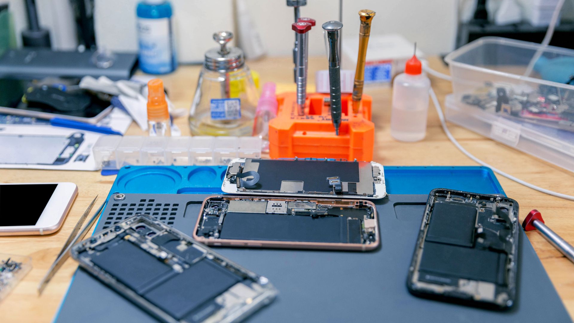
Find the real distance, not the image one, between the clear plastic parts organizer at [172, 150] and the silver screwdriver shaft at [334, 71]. 0.173 metres
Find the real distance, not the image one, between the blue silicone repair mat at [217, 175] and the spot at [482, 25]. 0.445 metres
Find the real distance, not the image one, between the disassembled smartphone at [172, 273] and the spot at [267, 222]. 0.095 metres
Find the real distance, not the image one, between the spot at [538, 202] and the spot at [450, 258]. 0.146 metres
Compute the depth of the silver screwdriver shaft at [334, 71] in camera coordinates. 0.696 metres
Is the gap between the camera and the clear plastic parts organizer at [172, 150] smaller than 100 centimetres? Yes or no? yes
